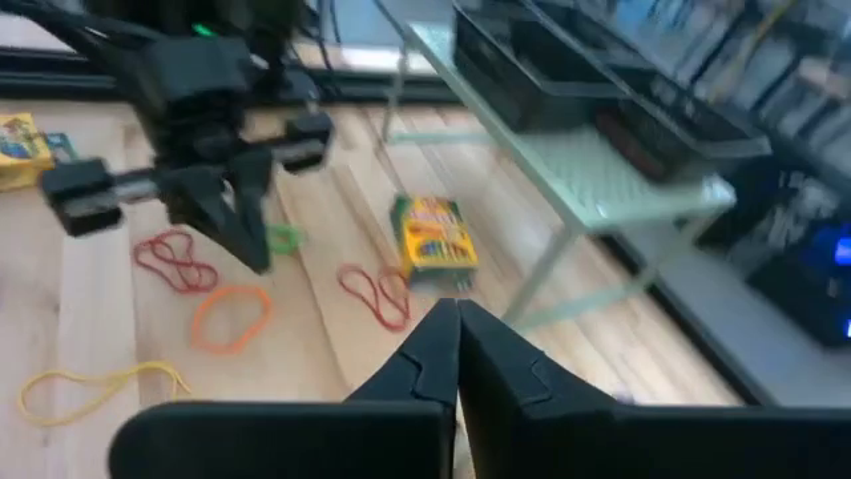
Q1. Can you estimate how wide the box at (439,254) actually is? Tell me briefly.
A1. About 7.9 cm, judging by the image.

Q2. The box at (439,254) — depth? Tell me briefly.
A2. Depth: 43.3 cm.

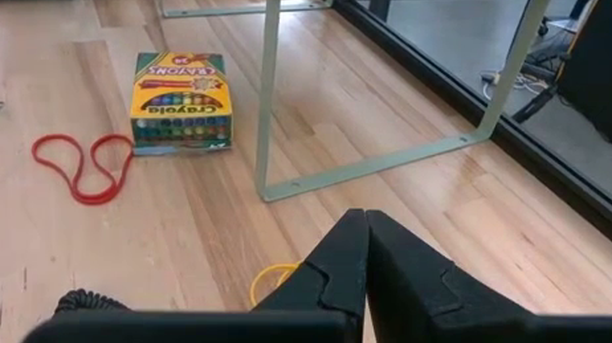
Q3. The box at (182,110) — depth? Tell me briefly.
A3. Depth: 32.2 cm.

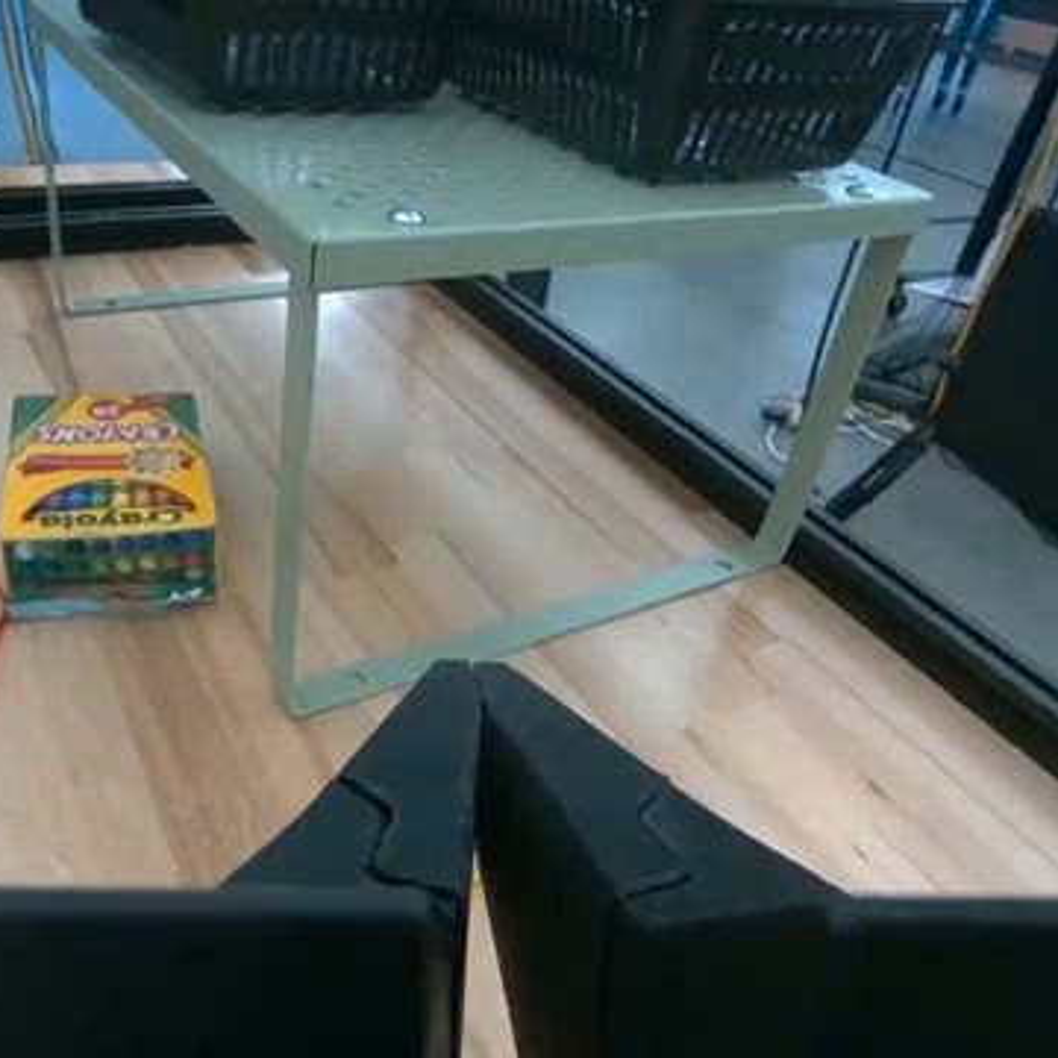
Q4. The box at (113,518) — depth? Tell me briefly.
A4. Depth: 33.2 cm.

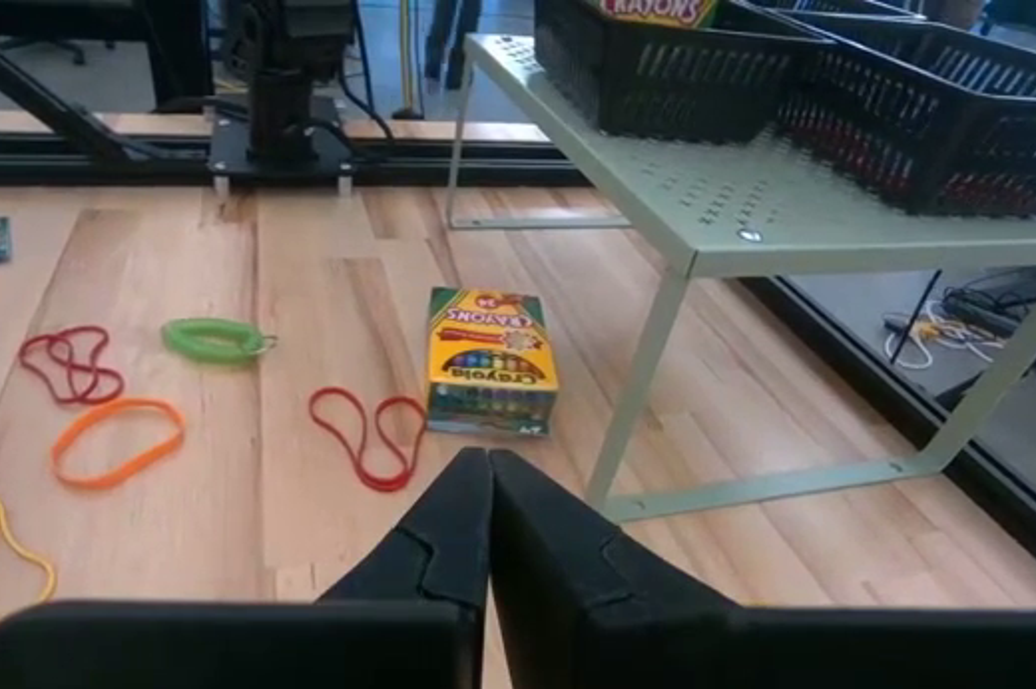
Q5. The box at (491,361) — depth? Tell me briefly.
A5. Depth: 37.5 cm.

